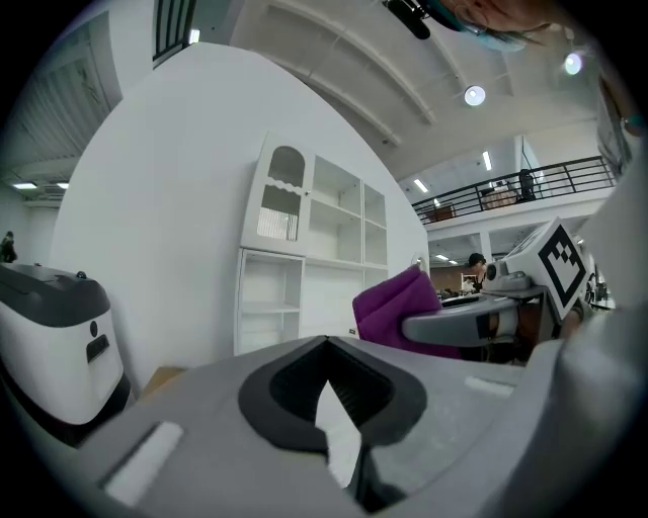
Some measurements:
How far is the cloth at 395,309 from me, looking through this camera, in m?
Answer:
0.13
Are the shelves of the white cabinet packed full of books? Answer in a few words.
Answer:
No, they look empty.
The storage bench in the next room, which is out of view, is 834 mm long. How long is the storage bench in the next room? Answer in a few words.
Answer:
834 mm
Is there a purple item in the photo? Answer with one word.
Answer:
Yes
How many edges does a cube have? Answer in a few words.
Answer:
Twelve edges
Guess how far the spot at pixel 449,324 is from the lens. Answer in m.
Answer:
0.10
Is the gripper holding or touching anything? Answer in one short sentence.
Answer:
The gripper does not appear to be holding anything.
